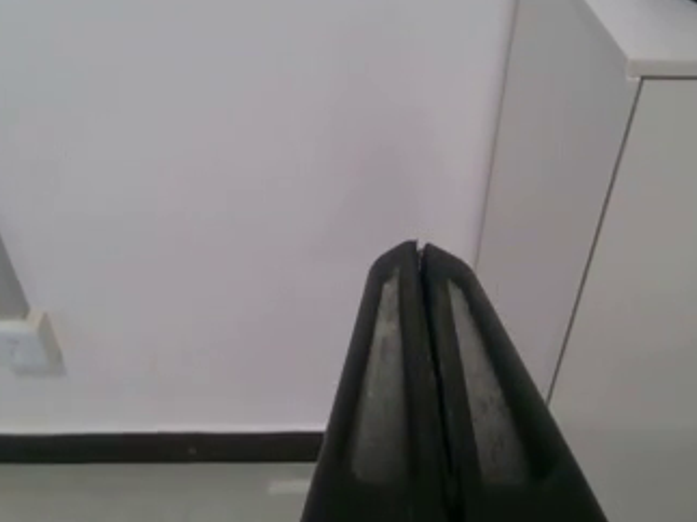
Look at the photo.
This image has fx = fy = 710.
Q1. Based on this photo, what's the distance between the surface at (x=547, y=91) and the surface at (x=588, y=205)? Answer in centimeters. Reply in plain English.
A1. It comes to 14.4 centimeters.

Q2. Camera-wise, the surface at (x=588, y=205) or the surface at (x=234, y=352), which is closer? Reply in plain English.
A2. That's the surface at (x=588, y=205).

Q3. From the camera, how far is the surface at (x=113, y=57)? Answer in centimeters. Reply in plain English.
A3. Depth: 77.6 centimeters.

